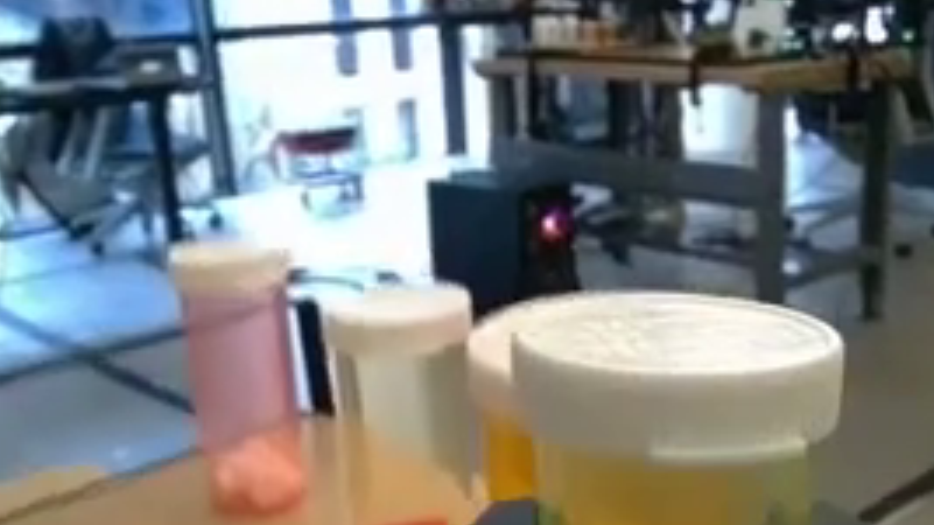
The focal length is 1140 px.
For the yellowish bottle near (x=676, y=386) and the pink bottle near (x=225, y=274) to be equally far from the camera by moving only the pink bottle near (x=225, y=274), should the pink bottle near (x=225, y=274) go away from the camera or toward the camera?
[1] toward the camera
[2] away from the camera

[1] toward the camera

Seen from the reverse side of a transparent slide of this photo, which side of the pink bottle near (x=225, y=274) is the small bottle near (x=397, y=327) on: right or left?
[1] right
[2] left

[2] left

After spinning the image a half circle, would the pink bottle near (x=225, y=274) lie left or right of centre?
[1] left
[2] right

[2] right

If you stood in front of the camera, facing it, which way, left or right, would you turn your head to look straight at the yellowish bottle near (x=676, y=386)?
[1] left
[2] right

[1] left

Which of the small bottle near (x=397, y=327) or the yellowish bottle near (x=676, y=386) could the wrist camera touch with a longer straight move?
[1] the yellowish bottle
[2] the small bottle

[2] the small bottle

If the arm adds an item to the left end of the row formed by the small bottle near (x=397, y=327) and the yellowish bottle near (x=676, y=386), which one does it go next to, the small bottle near (x=397, y=327) or the yellowish bottle near (x=676, y=386)?
[1] the small bottle
[2] the yellowish bottle

[1] the small bottle

